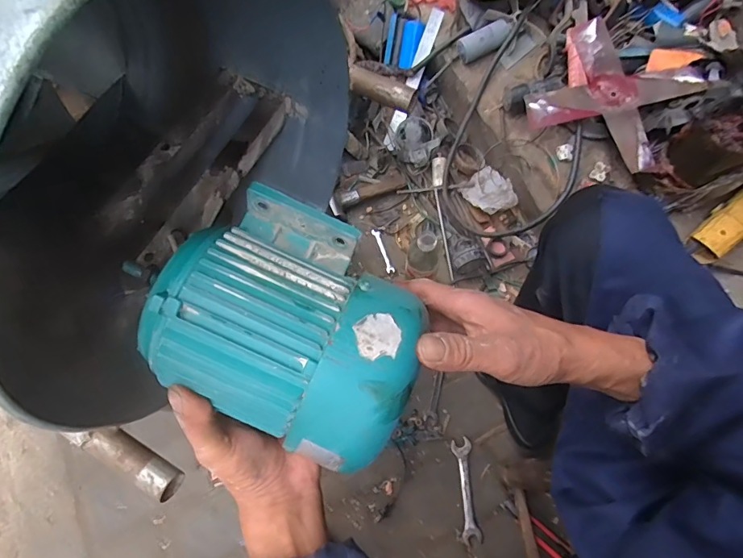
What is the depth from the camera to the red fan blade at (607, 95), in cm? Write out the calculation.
Opposite edges: (525, 96), (644, 167)
Real size across the line of sight ≈ 25.9 cm
Apparent size = √((644 - 525)² + (167 - 96)²) = 139 px
Focal length ≈ 450 px
Depth = focal length × real size / apparent size = 450 × 25.9 / 139 = 83.8 cm
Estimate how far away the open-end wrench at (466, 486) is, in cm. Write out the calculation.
Opposite edges: (464, 435), (476, 541)
Real size across the line of sight ≈ 19.3 cm
Apparent size = √((476 - 464)² + (541 - 435)²) = 107 px
Depth = focal length × real size / apparent size = 450 × 19.3 / 107 = 81.2 cm
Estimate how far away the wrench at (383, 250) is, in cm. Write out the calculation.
Opposite edges: (373, 229), (393, 275)
Real size across the line of sight ≈ 11.3 cm
Apparent size = √((393 - 373)² + (275 - 229)²) = 50 px
Depth = focal length × real size / apparent size = 450 × 11.3 / 50 = 101.7 cm
